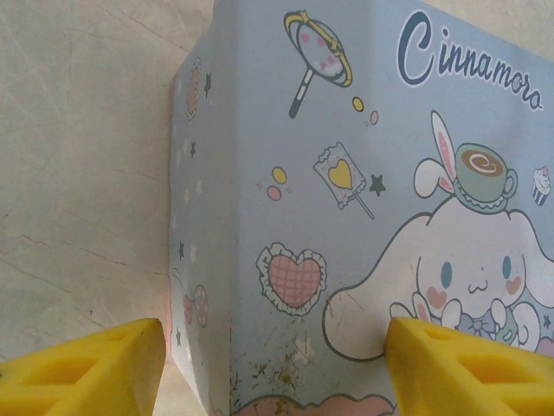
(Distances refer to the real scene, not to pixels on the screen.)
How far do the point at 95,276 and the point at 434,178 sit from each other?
12.1cm

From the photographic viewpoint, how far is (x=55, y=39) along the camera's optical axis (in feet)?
0.391

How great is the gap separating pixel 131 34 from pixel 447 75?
0.381 ft

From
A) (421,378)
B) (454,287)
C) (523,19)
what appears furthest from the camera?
(523,19)

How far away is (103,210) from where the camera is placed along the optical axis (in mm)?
126

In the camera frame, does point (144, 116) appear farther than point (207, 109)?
Yes

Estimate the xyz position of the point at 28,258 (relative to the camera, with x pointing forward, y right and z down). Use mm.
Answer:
(114, -83, 17)

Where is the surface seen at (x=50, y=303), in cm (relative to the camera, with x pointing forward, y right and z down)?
(11.7, -7.7, 3.3)

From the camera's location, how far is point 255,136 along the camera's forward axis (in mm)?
76

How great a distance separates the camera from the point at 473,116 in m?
0.111

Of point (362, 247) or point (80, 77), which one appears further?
point (80, 77)

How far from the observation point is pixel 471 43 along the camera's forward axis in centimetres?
11.2

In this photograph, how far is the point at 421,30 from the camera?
0.330 ft

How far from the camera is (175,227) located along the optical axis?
126 millimetres

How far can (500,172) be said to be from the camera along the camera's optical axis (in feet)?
0.387

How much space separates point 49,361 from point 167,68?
11.3cm

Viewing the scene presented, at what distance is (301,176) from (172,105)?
0.082 metres

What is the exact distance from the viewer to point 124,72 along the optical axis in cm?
13.0

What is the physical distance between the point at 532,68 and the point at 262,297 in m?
0.136

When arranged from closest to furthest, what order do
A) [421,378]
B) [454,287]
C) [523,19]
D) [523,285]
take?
[421,378]
[454,287]
[523,285]
[523,19]

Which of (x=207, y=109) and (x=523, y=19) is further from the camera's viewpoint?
(x=523, y=19)

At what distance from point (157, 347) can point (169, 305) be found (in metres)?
0.044

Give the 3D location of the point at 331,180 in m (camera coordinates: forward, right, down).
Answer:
(0.085, 0.015, -0.007)
